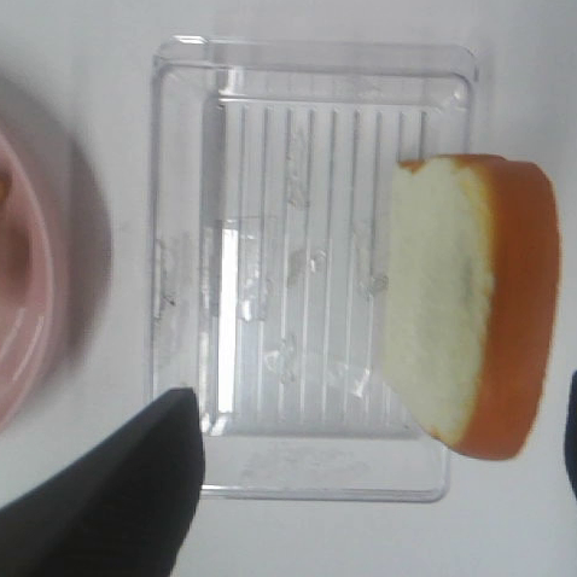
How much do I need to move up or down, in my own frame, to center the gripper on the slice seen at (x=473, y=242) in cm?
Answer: 1.2cm up
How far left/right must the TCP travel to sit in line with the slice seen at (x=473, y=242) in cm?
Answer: 3.3cm right
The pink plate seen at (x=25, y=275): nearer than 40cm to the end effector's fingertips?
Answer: yes
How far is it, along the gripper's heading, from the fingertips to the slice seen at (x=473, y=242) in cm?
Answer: around 7.6cm
